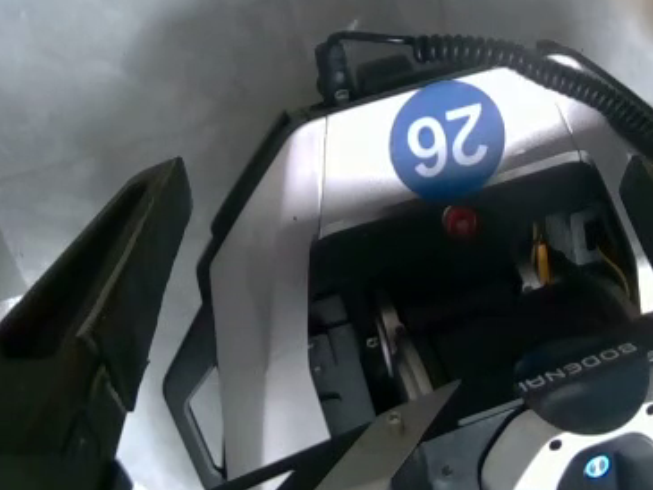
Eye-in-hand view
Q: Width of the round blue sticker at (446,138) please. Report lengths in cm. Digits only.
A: 9.7
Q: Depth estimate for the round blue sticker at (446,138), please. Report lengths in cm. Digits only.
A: 48.3
